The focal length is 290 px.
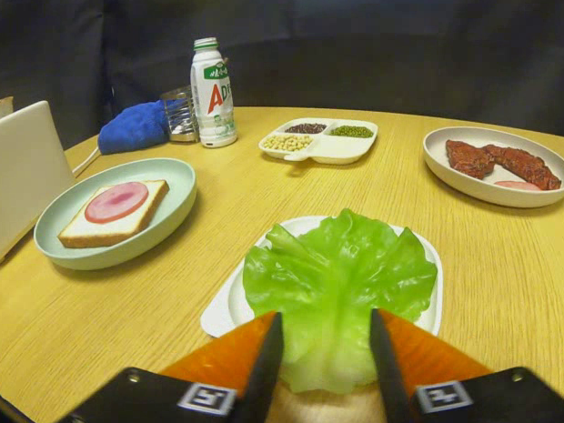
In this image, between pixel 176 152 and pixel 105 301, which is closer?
pixel 105 301

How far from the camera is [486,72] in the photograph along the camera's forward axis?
1.263 feet

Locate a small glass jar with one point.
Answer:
[179,115]

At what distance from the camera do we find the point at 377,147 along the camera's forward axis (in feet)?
1.273

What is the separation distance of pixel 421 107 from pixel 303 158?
0.325 m

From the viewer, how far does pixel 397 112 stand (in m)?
0.532

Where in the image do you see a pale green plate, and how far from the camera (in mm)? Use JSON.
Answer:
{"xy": [176, 171], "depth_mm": 343}

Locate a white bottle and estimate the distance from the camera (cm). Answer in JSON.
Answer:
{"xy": [213, 95], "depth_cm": 42.1}

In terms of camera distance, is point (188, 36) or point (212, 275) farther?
point (188, 36)

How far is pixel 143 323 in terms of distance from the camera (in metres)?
0.176

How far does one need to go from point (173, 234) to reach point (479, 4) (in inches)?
25.10

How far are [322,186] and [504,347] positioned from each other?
0.253 m

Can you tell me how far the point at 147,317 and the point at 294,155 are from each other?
27.6cm

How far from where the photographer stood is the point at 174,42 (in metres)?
0.687

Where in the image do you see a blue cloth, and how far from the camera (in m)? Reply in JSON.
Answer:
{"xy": [133, 126], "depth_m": 0.509}

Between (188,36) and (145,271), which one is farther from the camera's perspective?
(188,36)

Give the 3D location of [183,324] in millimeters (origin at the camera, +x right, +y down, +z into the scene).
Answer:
(-69, 87, 177)

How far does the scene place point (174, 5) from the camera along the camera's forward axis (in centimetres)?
60.8

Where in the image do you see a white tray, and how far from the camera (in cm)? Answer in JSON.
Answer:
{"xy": [218, 312], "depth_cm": 17.0}

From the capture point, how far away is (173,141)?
53.3cm

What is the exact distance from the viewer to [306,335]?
134 millimetres

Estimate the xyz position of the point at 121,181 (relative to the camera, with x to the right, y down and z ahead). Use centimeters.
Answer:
(-22.4, -4.1, 35.8)

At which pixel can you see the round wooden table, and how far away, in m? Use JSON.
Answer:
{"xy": [558, 294], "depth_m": 0.130}
